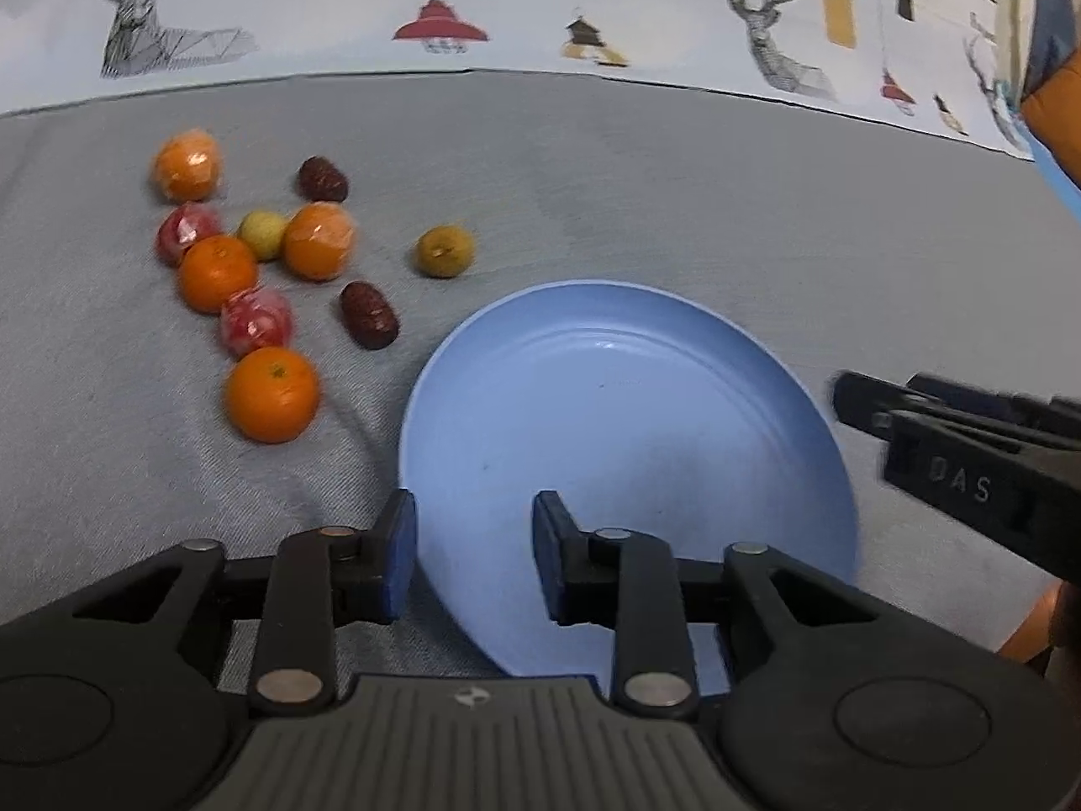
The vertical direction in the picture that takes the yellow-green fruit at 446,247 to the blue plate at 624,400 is down.
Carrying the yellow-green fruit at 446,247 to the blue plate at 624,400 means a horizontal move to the right in the frame.
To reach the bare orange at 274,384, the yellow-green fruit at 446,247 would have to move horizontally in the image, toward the left.
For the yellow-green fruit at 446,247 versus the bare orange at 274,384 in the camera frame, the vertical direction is up.
